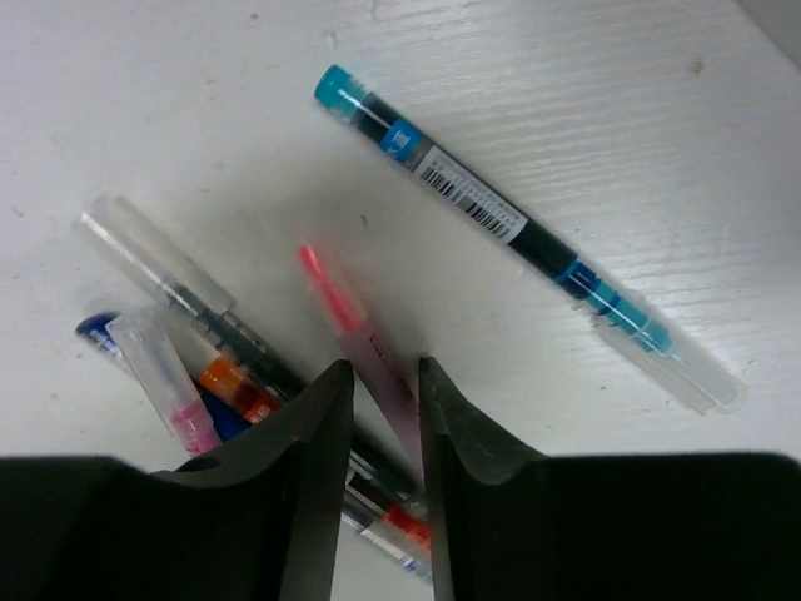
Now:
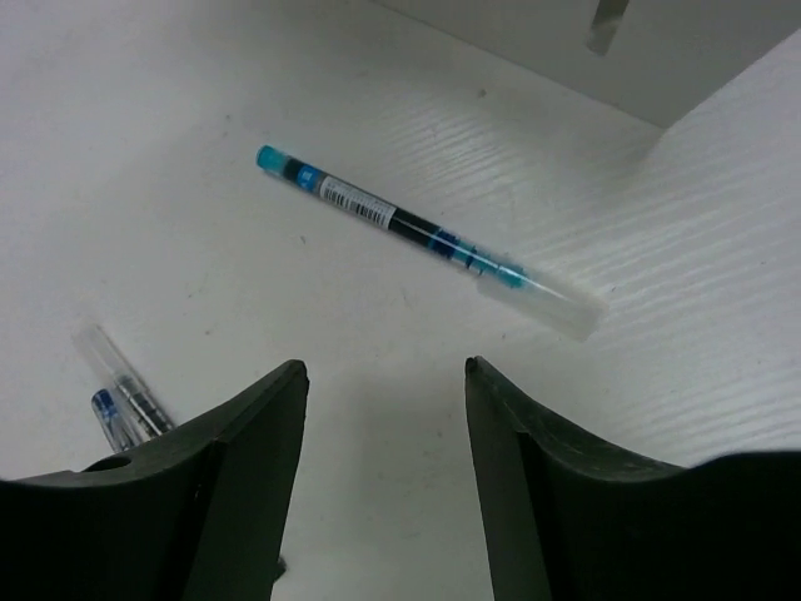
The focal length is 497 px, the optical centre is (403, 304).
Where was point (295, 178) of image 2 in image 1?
[381, 138]
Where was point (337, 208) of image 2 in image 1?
[433, 194]
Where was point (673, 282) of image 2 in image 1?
out of view
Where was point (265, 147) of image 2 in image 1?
[335, 69]
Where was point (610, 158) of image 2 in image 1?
out of view
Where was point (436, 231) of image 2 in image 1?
[571, 263]
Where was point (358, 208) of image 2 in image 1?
[472, 208]
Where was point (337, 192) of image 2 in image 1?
[445, 177]
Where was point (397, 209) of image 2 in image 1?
[528, 222]
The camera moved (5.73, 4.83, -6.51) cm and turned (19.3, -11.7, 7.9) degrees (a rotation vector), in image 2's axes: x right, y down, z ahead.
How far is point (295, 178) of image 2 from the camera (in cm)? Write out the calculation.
Match in image 1: (381, 138)
Lens distortion: small
Corrected for the turn = (381, 138) rotated by (-19.3, 11.7, -7.9) degrees = (472, 308)
Parallax in x = 472 - 295 = 177 px
Pixels from centre = 472 - 403 = 69 px
Depth = (focal length * move right - pixels from centre * move ahead) / parallax = (497 * 5.73 - 69 * (-6.51)) / 177 = (2847.81 - (-449.19)) / 177 = 3297 / 177 = 18.6 cm
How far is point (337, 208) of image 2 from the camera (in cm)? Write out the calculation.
Match in image 1: (433, 194)
Lens distortion: small
Corrected for the turn = (433, 194) rotated by (-19.3, 11.7, -7.9) degrees = (533, 352)
Parallax in x = 533 - 337 = 196 px
Pixels from centre = 533 - 403 = 130 px
Depth = (focal length * move right - pixels from centre * move ahead) / parallax = (497 * 5.73 - 130 * (-6.51)) / 196 = (2847.81 - (-846.3)) / 196 = 3694.11 / 196 = 18.8 cm
